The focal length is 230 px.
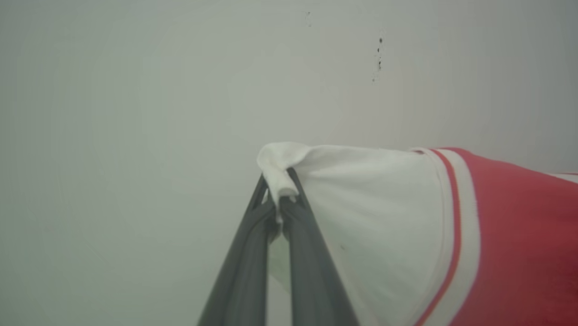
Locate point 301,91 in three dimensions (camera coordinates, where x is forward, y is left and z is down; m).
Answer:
(0.461, -0.025, -0.148)

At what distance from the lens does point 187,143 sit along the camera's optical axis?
16.79 inches

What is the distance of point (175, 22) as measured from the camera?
1.184ft

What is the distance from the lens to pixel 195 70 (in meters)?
0.40

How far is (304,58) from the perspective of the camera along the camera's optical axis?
0.44m

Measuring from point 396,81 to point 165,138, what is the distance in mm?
520

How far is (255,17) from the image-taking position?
392 millimetres

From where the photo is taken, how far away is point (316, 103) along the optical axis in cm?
47.3

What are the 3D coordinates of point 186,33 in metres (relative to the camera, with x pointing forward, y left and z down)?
(0.372, 0.173, -0.219)

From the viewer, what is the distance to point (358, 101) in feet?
1.64

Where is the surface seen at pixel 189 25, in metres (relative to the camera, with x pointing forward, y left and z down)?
(0.369, 0.169, -0.232)

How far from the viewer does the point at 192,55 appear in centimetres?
38.7

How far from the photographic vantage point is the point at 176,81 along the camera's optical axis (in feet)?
1.26
